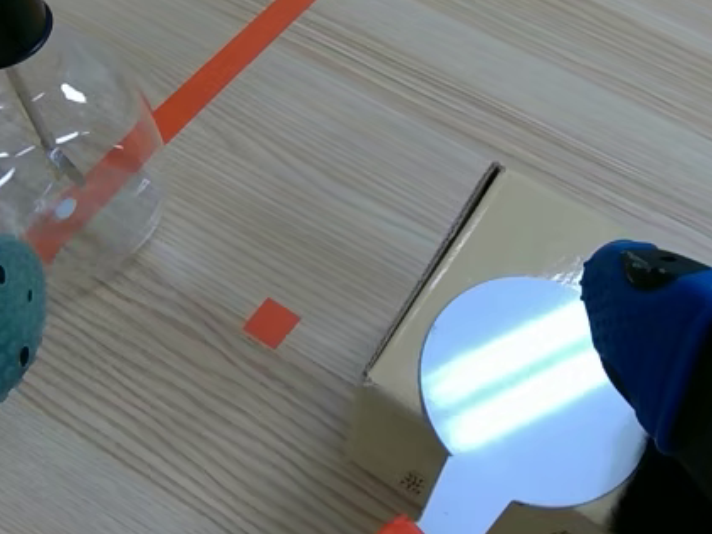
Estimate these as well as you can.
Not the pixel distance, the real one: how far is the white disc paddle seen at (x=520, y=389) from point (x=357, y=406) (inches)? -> 2.0
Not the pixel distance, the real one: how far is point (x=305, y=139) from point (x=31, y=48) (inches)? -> 6.3
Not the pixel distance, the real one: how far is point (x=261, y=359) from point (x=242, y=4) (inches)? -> 9.2
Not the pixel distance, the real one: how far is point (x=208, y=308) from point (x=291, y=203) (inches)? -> 2.7
